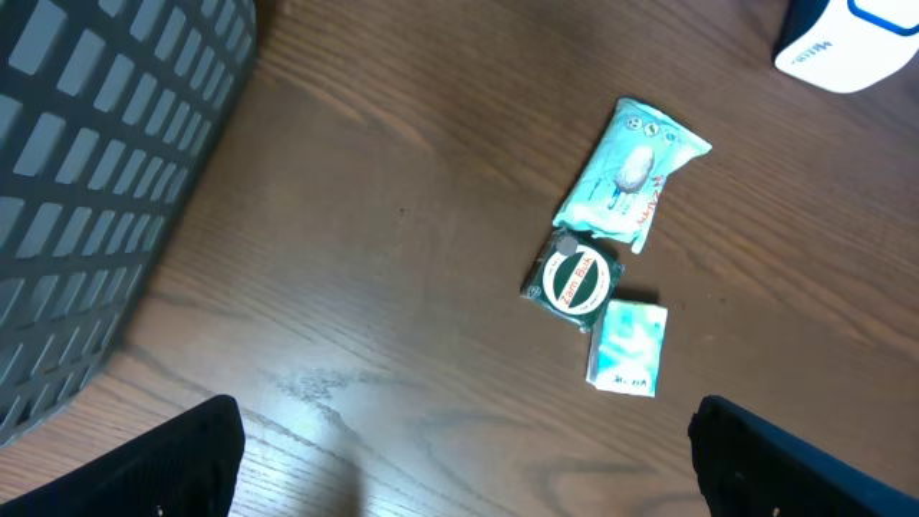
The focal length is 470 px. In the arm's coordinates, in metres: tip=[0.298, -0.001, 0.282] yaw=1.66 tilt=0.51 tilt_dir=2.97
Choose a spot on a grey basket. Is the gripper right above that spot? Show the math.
Grey basket: pixel (125, 72)
Going straight down, the gripper lands at: (410, 312)
Offset right in the picture ~ -0.139 m
Offset up in the picture ~ 0.123 m
Picture right, in the arm's axes = (cos(yaw), sin(yaw)) = (cos(1.66), sin(1.66)) = (-0.089, 0.996)
Picture up, in the arm's axes = (-sin(yaw), cos(yaw)) = (-0.996, -0.089)
Move = offset right * picture right + offset up * picture up = -0.139 * (-0.089, 0.996) + 0.123 * (-0.996, -0.089) = (-0.110, -0.149) m
Goal = tip + move = (0.298, -0.001) + (-0.110, -0.149) = (0.188, -0.150) m
Length of the move = sqrt((-0.110)**2 + (-0.149)**2) = 0.185 m
Lined up (within 0.02 m)? 0.185 >= 0.02, so no
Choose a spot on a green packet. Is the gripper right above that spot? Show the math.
Green packet: pixel (572, 279)
Going straight down, the gripper lands at: (410, 312)
Offset right in the picture ~ 0.129 m
Offset up in the picture ~ 0.029 m
Picture right, in the arm's axes = (cos(yaw), sin(yaw)) = (cos(1.66), sin(1.66)) = (-0.089, 0.996)
Picture up, in the arm's axes = (-sin(yaw), cos(yaw)) = (-0.996, -0.089)
Move = offset right * picture right + offset up * picture up = 0.129 * (-0.089, 0.996) + 0.029 * (-0.996, -0.089) = (-0.040, 0.126) m
Goal = tip + move = (0.298, -0.001) + (-0.040, 0.126) = (0.258, 0.125) m
Length of the move = sqrt((-0.040)**2 + 0.126**2) = 0.132 m
Lined up (within 0.02 m)? 0.132 >= 0.02, so no
